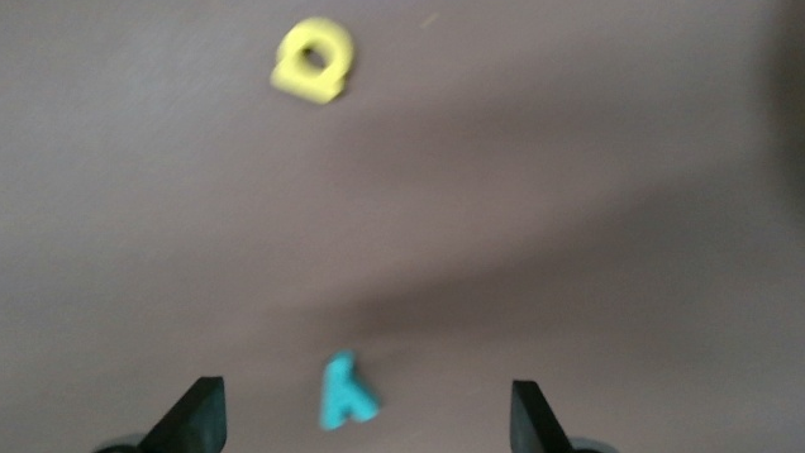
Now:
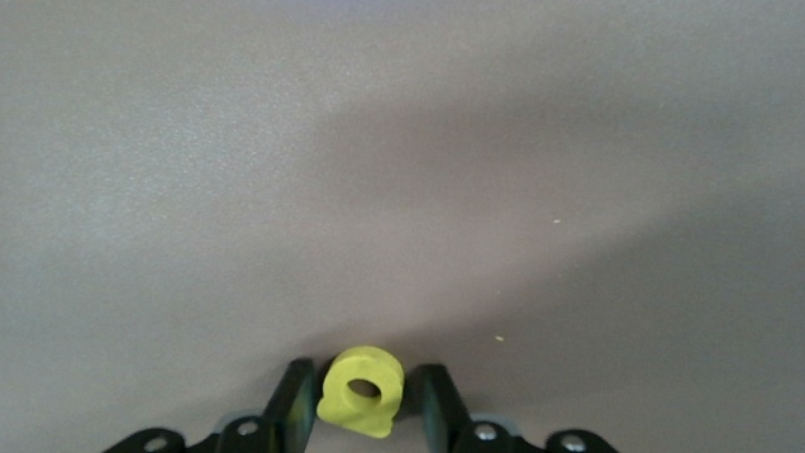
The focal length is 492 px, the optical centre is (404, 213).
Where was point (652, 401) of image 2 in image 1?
[550, 83]
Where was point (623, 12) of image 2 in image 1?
out of view
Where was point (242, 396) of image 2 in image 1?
[211, 75]
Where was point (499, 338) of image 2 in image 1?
[428, 22]
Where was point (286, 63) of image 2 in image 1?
out of view
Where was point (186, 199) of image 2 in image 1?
out of view
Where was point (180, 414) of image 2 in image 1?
[156, 92]
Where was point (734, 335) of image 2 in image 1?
[615, 26]
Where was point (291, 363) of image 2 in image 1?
on the gripper
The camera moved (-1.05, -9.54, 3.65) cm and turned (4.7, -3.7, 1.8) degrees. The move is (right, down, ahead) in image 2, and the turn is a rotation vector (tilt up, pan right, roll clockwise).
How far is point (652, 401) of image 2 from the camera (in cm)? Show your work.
In image 1: (550, 83)
Lens distortion: small
Corrected for the turn = (550, 83) rotated by (-4.7, 3.7, -1.8) degrees = (579, 118)
Disparity in y = 118 − 401 = -283 px
Pixels from centre = 118 − 213 = -95 px
Depth = (focal length × move down − pixels from centre × move ahead) / disparity = (492 × (-9.54) − (-95) × 3.65) / (-283) = (-4693.68 − (-346.75)) / (-283) = -4346.93 / (-283) = 15.4 cm
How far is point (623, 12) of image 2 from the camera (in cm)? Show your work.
In image 1: out of view, so can't triangulate
Depth by eye ≈ 13.4 cm
